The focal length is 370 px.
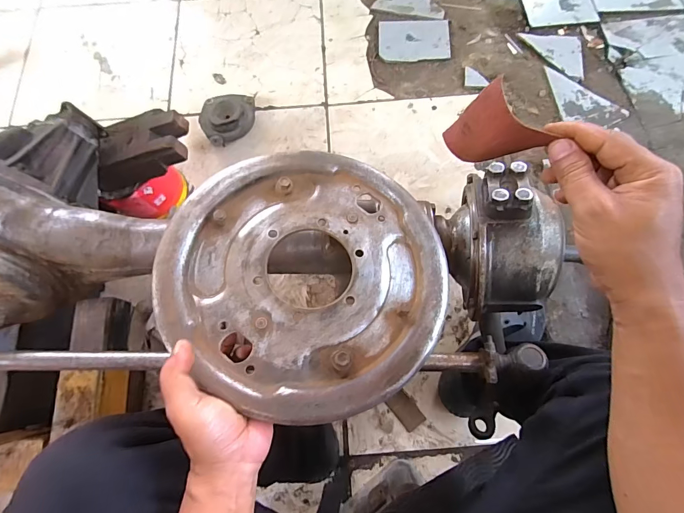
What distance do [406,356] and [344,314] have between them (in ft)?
0.249

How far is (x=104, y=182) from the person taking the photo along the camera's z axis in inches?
28.97

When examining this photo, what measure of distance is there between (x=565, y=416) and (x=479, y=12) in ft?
3.514

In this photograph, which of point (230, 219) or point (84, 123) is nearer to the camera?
point (230, 219)

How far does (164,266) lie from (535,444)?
392 millimetres

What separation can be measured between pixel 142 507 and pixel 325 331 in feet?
0.661

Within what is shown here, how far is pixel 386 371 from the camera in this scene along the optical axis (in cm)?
36.2

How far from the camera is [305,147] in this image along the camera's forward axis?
920 mm

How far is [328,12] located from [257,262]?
3.029 feet

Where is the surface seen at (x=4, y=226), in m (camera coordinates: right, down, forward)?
(-0.402, -0.037, 0.476)

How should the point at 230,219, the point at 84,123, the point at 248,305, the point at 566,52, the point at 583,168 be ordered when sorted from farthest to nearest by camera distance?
the point at 566,52 > the point at 84,123 > the point at 230,219 > the point at 248,305 > the point at 583,168

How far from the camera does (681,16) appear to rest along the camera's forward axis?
2.982ft

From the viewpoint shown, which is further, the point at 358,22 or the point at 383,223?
the point at 358,22

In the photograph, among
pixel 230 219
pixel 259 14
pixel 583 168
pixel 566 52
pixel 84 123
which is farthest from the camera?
pixel 259 14

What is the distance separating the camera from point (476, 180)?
0.465 meters

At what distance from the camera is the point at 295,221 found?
1.425ft

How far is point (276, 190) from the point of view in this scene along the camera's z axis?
1.470ft

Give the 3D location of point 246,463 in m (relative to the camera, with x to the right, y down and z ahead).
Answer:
(-0.078, 0.173, 0.323)

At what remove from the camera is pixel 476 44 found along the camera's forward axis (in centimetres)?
96.0

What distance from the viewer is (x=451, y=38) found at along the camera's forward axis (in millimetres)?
965

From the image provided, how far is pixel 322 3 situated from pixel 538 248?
0.975 meters

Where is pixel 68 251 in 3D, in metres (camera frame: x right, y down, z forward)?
(-0.343, -0.006, 0.499)

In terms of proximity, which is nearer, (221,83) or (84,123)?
(84,123)
